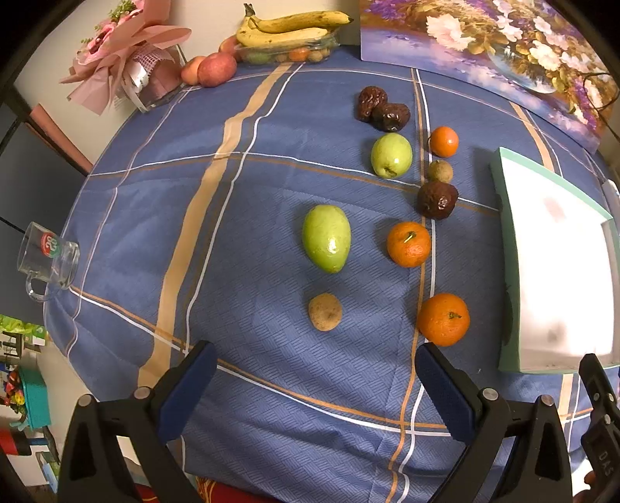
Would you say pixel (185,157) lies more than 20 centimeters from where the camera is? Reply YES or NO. YES
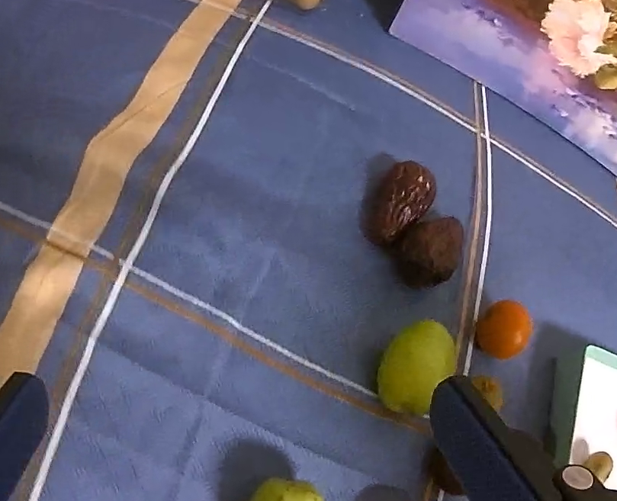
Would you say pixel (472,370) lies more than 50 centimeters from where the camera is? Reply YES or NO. NO
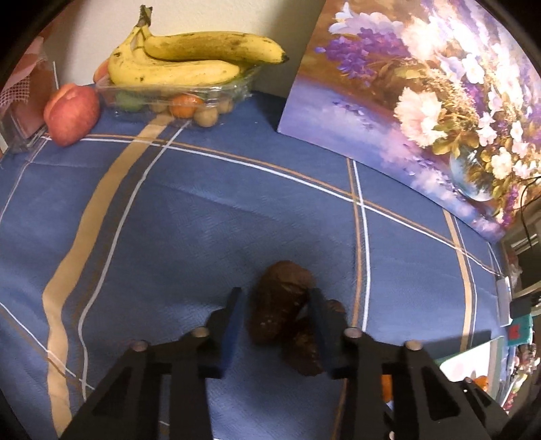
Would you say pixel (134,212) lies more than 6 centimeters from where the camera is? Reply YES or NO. YES
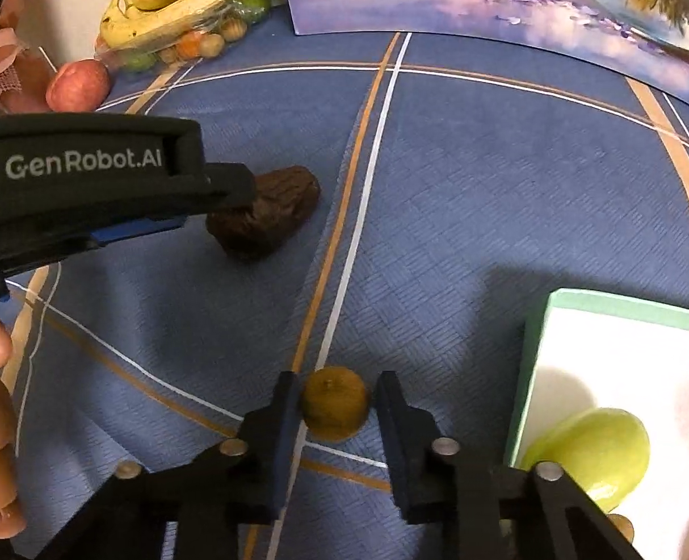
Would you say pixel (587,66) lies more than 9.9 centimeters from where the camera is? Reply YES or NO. YES
